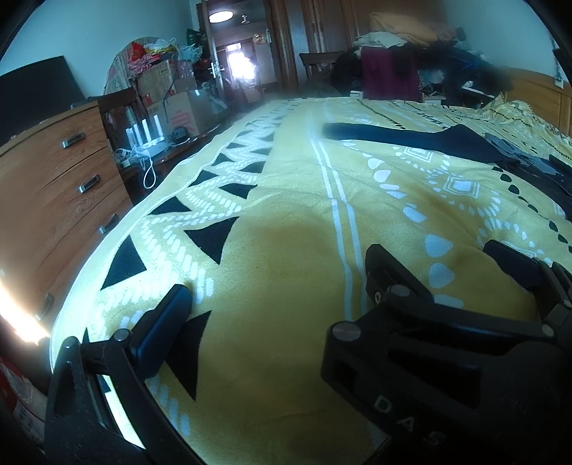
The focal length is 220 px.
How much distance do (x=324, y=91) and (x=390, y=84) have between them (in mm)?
532

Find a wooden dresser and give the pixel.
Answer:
[54,186]

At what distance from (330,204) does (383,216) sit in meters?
0.037

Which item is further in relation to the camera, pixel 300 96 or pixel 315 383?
pixel 300 96

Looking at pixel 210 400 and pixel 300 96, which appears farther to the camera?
pixel 300 96

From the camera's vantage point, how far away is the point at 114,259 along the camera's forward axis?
4.56 inches

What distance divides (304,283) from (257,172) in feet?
0.556

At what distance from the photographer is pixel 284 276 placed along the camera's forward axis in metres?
0.108

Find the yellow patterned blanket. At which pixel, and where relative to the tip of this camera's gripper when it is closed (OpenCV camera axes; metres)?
(286, 250), offset (0.002, -0.022, -0.012)

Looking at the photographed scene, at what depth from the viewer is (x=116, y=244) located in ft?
0.427

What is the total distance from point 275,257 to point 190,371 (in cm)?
7.1

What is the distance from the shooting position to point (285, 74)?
1.728m

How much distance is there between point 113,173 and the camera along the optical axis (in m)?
0.680

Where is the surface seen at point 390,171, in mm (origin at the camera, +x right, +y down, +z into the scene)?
(106, -55, 194)

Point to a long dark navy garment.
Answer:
(411,138)

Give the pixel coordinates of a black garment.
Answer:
(558, 186)

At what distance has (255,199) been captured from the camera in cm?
17.3

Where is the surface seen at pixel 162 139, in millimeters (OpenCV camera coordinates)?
(-694, -508, 1059)

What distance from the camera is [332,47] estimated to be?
150.5 centimetres

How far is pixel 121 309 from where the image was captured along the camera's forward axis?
0.299 ft

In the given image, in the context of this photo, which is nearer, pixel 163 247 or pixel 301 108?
pixel 163 247
